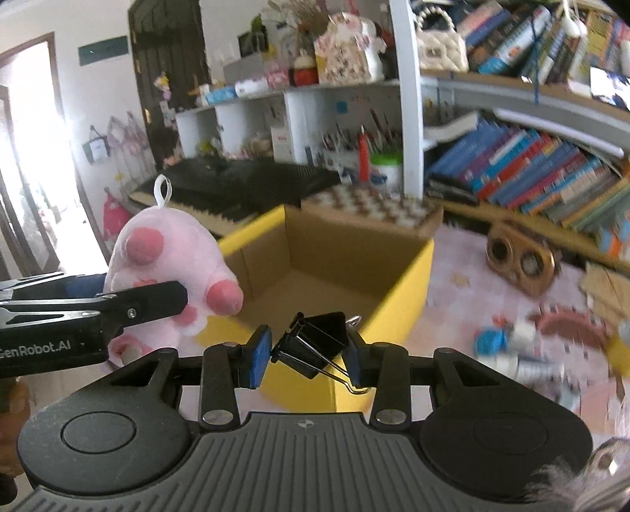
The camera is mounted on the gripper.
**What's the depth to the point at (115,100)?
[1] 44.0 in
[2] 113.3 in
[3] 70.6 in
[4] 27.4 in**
3

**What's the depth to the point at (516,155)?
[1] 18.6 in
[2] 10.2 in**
1

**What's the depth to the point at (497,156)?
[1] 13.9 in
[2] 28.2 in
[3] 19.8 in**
3

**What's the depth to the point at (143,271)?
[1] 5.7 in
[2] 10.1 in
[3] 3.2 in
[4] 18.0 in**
1

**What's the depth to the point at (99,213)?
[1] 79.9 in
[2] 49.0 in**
1

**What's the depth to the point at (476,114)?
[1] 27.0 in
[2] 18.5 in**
2

